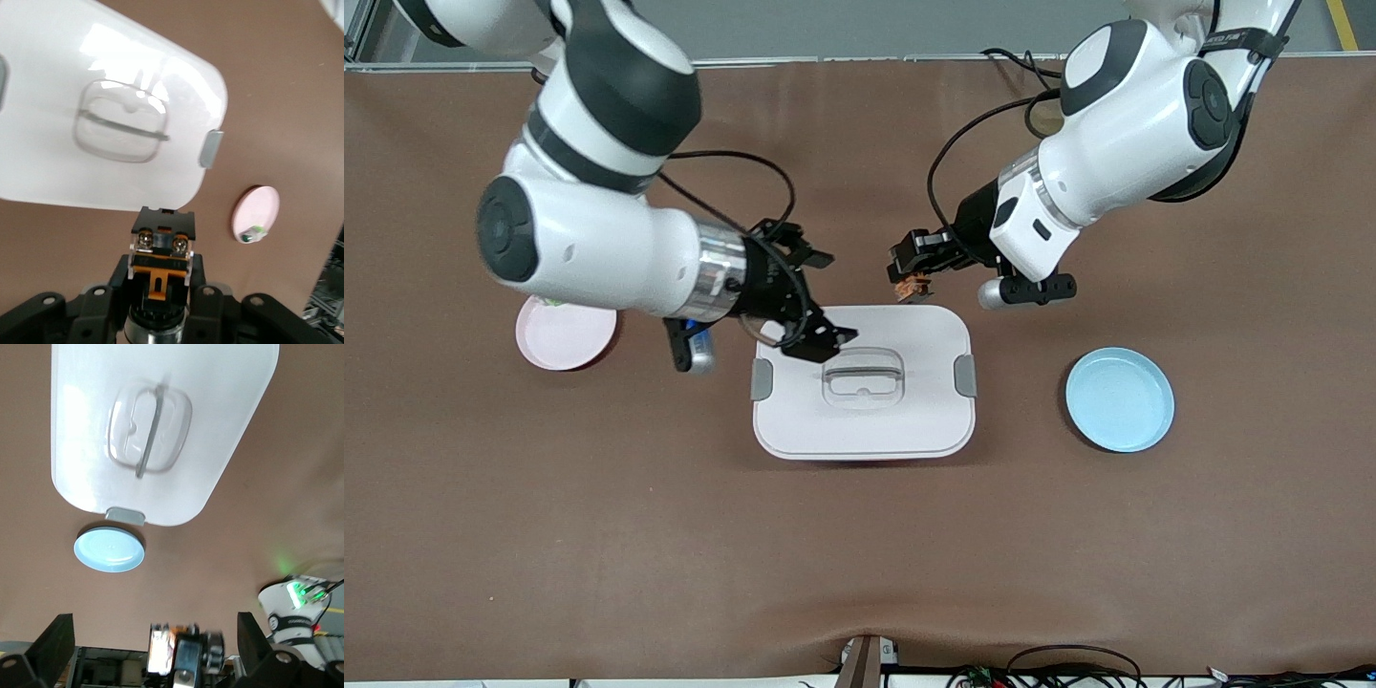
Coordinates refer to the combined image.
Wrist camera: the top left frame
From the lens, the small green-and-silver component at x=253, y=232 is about 32.9 inches away.
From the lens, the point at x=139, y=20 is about 18.8 inches away.
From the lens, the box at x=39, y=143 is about 12.2 inches away.
